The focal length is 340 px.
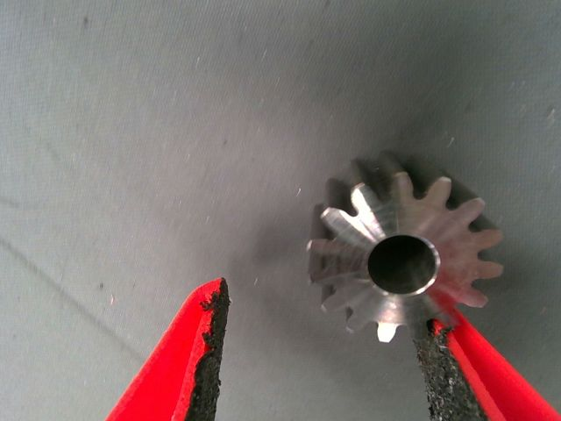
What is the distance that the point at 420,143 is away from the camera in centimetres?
9.1

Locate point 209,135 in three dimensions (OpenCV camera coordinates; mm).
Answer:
(-22, -22, 97)

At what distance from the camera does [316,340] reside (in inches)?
4.72

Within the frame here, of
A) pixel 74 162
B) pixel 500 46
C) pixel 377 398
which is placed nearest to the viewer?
pixel 500 46

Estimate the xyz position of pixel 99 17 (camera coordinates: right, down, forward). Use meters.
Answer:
(-0.049, -0.052, 0.089)

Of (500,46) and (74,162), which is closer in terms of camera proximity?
(500,46)

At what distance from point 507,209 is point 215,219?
0.09m

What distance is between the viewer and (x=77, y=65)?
94mm

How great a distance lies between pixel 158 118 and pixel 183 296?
6.0 centimetres

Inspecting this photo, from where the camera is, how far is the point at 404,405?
0.415 feet

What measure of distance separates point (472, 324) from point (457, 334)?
4.4 centimetres

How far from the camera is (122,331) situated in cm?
12.8

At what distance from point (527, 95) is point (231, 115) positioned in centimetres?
7.6

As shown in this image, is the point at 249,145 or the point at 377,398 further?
the point at 377,398

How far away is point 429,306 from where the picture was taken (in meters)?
0.08

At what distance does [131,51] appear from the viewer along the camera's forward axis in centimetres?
9.1

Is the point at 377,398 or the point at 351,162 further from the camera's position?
the point at 377,398

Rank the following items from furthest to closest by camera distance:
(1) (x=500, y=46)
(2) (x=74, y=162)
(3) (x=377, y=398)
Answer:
1. (3) (x=377, y=398)
2. (2) (x=74, y=162)
3. (1) (x=500, y=46)

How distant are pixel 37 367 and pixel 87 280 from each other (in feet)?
0.18

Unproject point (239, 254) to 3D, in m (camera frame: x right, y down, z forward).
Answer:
(-0.015, 0.013, 0.110)

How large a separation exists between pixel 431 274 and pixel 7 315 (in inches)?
6.06

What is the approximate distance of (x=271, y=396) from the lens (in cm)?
13.2

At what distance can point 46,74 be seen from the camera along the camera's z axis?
0.314 feet
